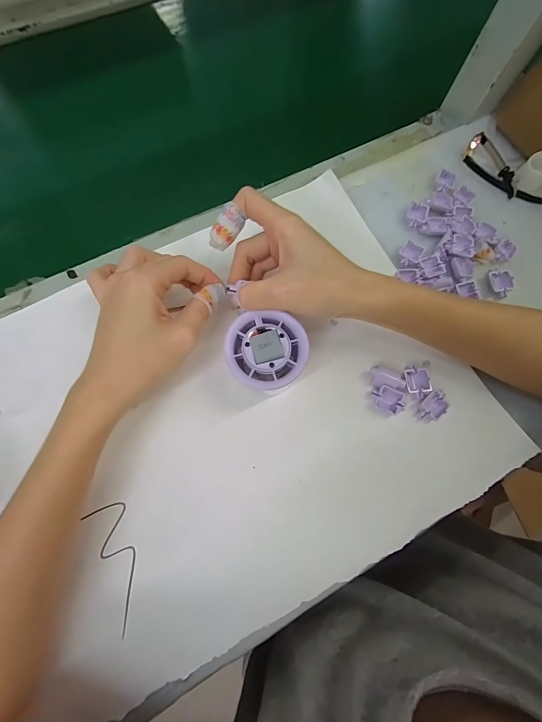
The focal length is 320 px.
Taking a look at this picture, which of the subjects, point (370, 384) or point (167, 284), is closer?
point (167, 284)

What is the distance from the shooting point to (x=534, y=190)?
335 mm

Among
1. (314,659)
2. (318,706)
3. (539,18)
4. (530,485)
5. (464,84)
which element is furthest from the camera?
(530,485)

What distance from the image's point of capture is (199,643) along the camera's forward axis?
0.222m

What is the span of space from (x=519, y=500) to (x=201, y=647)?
2.595 ft

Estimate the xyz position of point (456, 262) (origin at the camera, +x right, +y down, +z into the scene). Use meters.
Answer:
(0.172, -0.092, 0.298)

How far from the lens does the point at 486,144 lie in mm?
331

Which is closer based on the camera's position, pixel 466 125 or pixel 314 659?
pixel 314 659

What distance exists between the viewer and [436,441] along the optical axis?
0.262 m

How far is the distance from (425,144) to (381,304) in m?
0.252

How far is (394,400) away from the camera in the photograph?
26.4cm

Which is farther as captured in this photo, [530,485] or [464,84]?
[530,485]

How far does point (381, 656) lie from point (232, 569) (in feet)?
0.359

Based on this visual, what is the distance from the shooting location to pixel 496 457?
0.255 metres

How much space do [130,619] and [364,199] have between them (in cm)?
40.4

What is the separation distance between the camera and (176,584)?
0.236 meters

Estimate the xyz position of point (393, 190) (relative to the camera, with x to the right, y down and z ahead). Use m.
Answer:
(0.124, -0.172, 0.323)

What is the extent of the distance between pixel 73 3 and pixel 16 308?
1.257 feet

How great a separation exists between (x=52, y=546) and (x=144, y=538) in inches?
2.65

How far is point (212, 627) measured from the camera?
226mm

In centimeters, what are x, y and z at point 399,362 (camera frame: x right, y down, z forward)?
(11.2, 0.2, 27.9)

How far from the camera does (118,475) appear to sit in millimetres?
248

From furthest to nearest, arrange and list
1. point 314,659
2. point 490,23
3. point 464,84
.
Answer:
1. point 464,84
2. point 490,23
3. point 314,659
